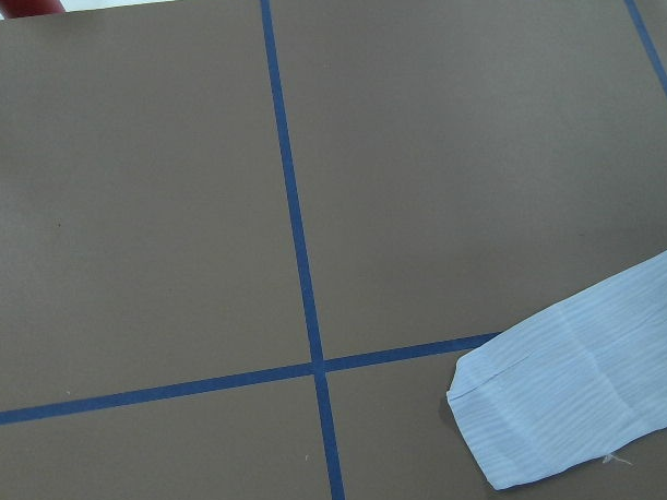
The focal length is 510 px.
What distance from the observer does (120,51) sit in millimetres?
519

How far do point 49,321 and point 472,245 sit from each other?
0.374m

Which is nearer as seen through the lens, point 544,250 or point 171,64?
point 544,250

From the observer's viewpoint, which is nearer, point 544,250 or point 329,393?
point 329,393

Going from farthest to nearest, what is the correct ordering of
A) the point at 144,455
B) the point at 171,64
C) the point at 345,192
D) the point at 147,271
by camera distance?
the point at 171,64 → the point at 345,192 → the point at 147,271 → the point at 144,455

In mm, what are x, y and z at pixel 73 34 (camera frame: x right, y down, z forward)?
(-268, -222, 523)

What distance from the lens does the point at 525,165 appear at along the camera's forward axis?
0.493 metres

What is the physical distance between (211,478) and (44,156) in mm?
330

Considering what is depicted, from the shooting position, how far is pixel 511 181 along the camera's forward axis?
487mm

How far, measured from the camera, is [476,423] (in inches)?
16.23

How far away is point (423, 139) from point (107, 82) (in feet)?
1.043

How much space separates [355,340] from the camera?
43.2 cm

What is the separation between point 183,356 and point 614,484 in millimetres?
364

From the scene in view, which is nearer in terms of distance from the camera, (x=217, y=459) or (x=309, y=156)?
(x=217, y=459)

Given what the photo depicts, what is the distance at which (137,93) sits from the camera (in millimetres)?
503

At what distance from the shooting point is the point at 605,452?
409 mm

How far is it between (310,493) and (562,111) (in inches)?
16.95

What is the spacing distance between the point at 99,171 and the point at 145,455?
0.843ft

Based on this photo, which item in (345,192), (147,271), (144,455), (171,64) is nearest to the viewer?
(144,455)

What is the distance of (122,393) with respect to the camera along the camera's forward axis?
41.1 cm

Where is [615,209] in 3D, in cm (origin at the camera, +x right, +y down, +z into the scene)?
(26.7, -3.9, 48.1)

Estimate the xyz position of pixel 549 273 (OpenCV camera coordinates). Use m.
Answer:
(0.195, 0.021, 0.459)

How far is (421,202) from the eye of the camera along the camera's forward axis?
47.6 centimetres
